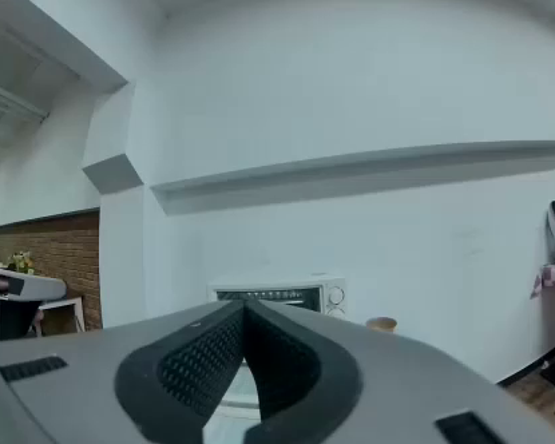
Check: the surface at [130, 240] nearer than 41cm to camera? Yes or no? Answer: no
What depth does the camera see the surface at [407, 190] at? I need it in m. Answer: 0.939m
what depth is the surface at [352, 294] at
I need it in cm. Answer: 93.3cm
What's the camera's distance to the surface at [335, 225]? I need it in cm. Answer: 98.2cm
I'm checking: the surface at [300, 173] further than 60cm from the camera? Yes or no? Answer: yes
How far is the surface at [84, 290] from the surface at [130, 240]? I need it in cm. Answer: 101.0cm
